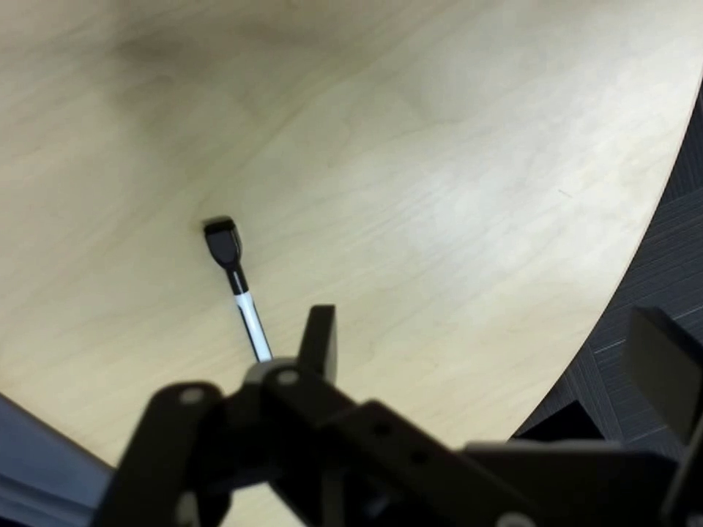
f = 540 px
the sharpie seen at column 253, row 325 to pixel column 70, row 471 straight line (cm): 17.3
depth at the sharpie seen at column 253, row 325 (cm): 35.3
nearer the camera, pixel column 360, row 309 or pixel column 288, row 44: pixel column 288, row 44
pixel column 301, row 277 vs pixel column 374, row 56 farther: pixel column 301, row 277
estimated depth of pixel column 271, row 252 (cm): 34.4
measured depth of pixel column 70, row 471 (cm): 38.7
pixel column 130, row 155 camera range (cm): 32.1
